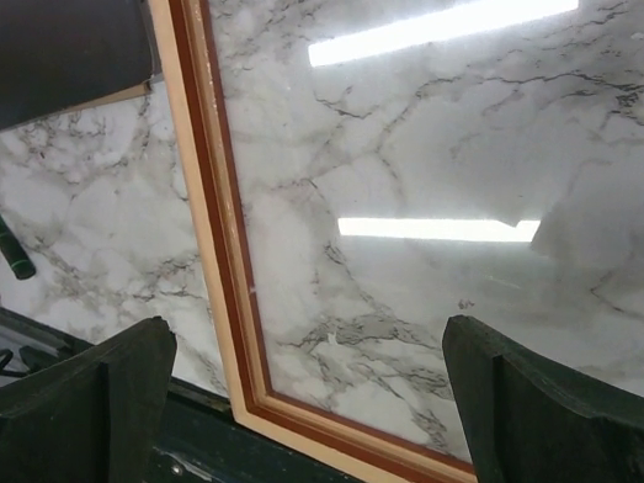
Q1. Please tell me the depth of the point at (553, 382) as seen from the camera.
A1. about 8.8 centimetres

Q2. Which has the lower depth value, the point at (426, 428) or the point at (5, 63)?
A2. the point at (426, 428)

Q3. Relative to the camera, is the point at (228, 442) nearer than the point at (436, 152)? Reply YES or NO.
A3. NO

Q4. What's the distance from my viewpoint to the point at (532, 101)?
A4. about 16.7 centimetres

